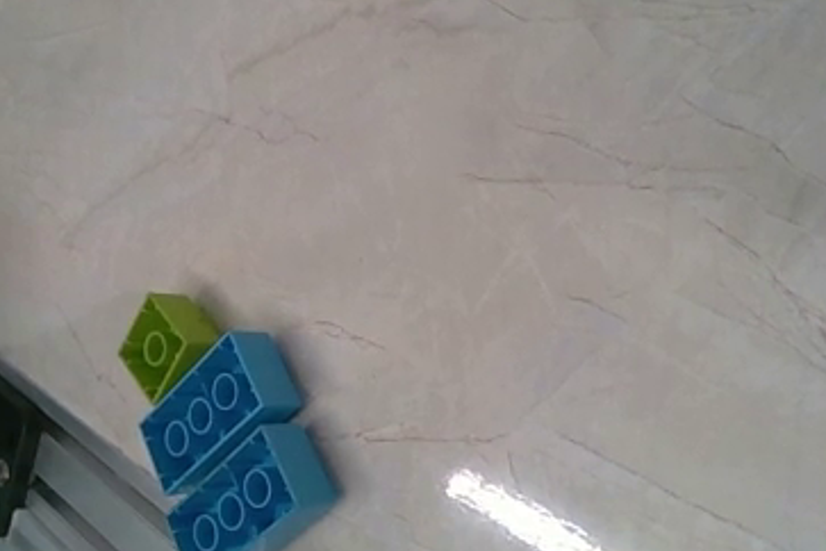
is the lime brick located at (x=167, y=335) thinner than 2 cm across
(Y/N) -> N.
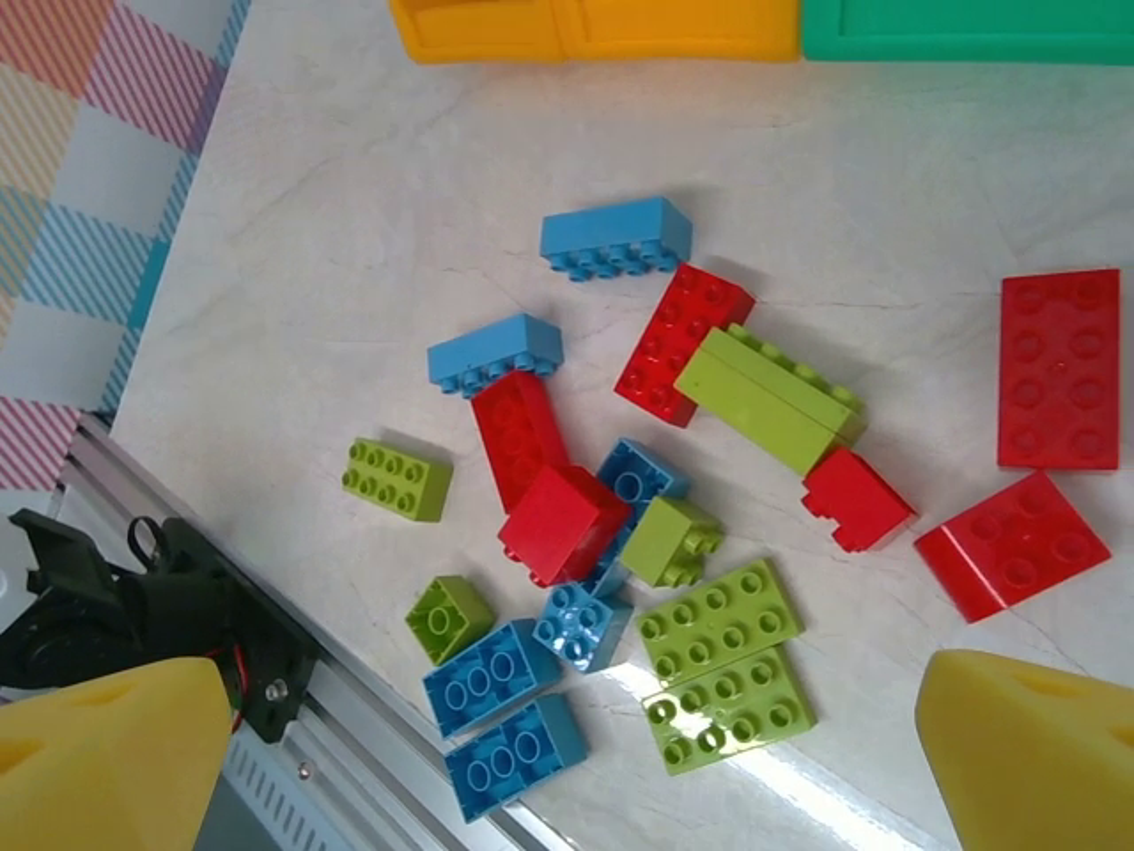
is the lego located at (x=567, y=523) thinner than 8 cm across
(Y/N) -> Y.
